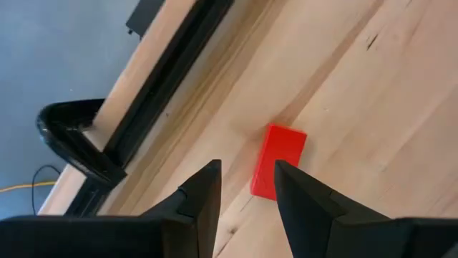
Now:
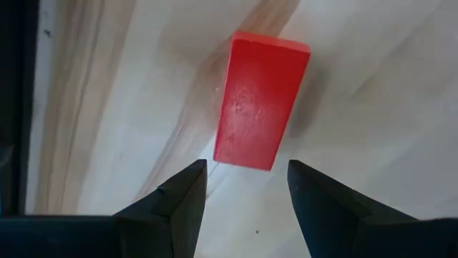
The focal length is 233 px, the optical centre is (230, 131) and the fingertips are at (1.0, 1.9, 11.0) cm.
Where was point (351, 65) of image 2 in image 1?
[326, 143]
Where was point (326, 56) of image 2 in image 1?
[314, 138]
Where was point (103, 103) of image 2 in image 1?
[183, 156]
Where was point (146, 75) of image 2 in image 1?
[216, 141]
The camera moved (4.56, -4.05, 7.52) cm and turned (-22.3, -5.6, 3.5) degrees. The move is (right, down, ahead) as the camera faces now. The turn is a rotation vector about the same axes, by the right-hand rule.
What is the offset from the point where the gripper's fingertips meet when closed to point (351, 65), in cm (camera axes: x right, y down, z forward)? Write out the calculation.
Same point in image 1: (326, 143)
Lens distortion: small
With the camera's turn undone = (326, 143) rotated by (22.3, 5.6, -3.5) degrees = (359, 40)
Parallax in y = 40 - 65 = -25 px
Pixels from centre = 40 - 131 = -91 px
Depth = (focal length × move down - pixels from centre × move ahead) / parallax = (233 × (-4.05) - (-91) × 7.52) / (-25) = (-943.65 - (-684.32)) / (-25) = -259.33 / (-25) = 10.4 cm
Right of the camera = (x - centre x) × depth / focal length = (351 - 230) × 10.4 / 233 = 5.4 cm
Down from the camera = (y - centre y) × depth / focal length = (65 - 131) × 10.4 / 233 = -2.9 cm
Offset = (right, down, depth) - fingertips = (5.4, -2.9, 10.4) - (1.0, 1.9, 11.0) = (4.4, -4.8, -0.6) cm
Between the fingers? no
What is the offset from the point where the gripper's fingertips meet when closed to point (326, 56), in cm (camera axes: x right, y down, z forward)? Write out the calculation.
Same point in image 1: (314, 138)
Lens distortion: small
With the camera's turn undone = (314, 138) rotated by (22.3, 5.6, -3.5) degrees = (346, 35)
Parallax in y = 35 - 56 = -21 px
Pixels from centre = 35 - 131 = -96 px
Depth = (focal length × move down - pixels from centre × move ahead) / parallax = (233 × (-4.05) - (-96) × 7.52) / (-21) = (-943.65 - (-721.92)) / (-21) = -221.73 / (-21) = 10.6 cm
Right of the camera = (x - centre x) × depth / focal length = (326 - 230) × 10.6 / 233 = 4.4 cm
Down from the camera = (y - centre y) × depth / focal length = (56 - 131) × 10.6 / 233 = -3.4 cm
Offset = (right, down, depth) - fingertips = (4.4, -3.4, 10.6) - (1.0, 1.9, 11.0) = (3.4, -5.3, -0.4) cm
Between the fingers? no
